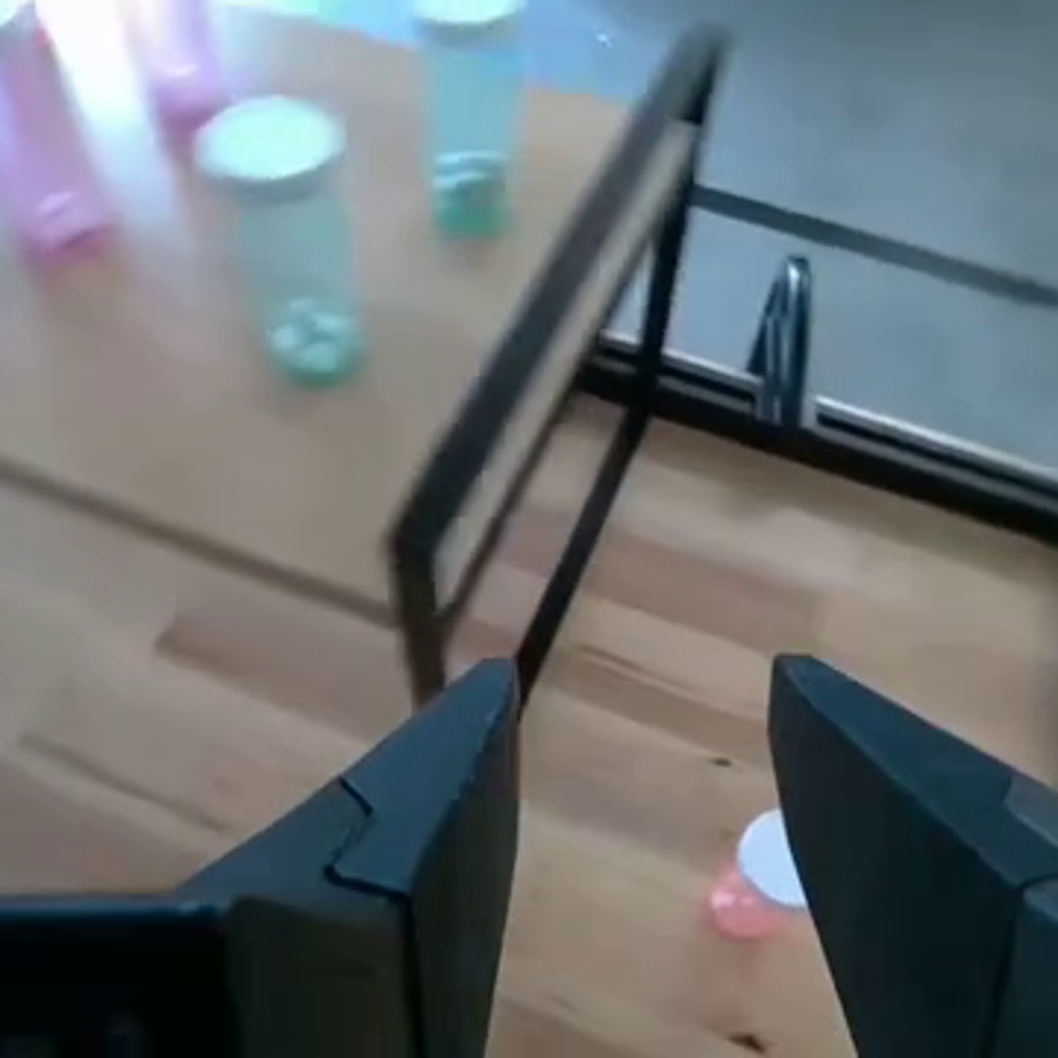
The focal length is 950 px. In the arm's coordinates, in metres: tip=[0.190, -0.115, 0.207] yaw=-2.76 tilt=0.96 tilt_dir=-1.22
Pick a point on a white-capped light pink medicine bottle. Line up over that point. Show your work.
White-capped light pink medicine bottle: at (7, 142)
Going straight down, the gripper lands at: (581, 998)
Gap right in the picture ≈ -0.146 m
Gap up in the picture ≈ 0.159 m
Picture right, in the arm's axes = (cos(yaw), sin(yaw)) = (cos(-2.76), sin(-2.76)) = (-0.928, -0.372)
Picture up, in the arm's axes = (-sin(yaw), cos(yaw)) = (0.372, -0.928)
Move = gap right * picture right + gap up * picture up = -0.146 * (-0.928, -0.372) + 0.159 * (0.372, -0.928) = (0.195, -0.093) m
Target = tip + move = (0.190, -0.115) + (0.195, -0.093) = (0.385, -0.208) m
Distance to move = sqrt(0.195^2 + (-0.093)^2) = 0.216 m
Lined up already (within 0.02 m)? 0.216 >= 0.02, so no
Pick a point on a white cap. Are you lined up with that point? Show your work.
White cap: at (268, 145)
Going straight down, the gripper lands at: (581, 998)
Gap right in the picture ≈ -0.071 m
Gap up in the picture ≈ 0.123 m
Picture right, in the arm's axes = (cos(yaw), sin(yaw)) = (cos(-2.76), sin(-2.76)) = (-0.928, -0.372)
Picture up, in the arm's axes = (-sin(yaw), cos(yaw)) = (0.372, -0.928)
Move = gap right * picture right + gap up * picture up = -0.071 * (-0.928, -0.372) + 0.123 * (0.372, -0.928) = (0.112, -0.088) m
Target = tip + move = (0.190, -0.115) + (0.112, -0.088) = (0.302, -0.203) m
Distance to move = sqrt(0.112^2 + (-0.088)^2) = 0.142 m
Lined up (within 0.02 m)? 0.142 >= 0.02, so no
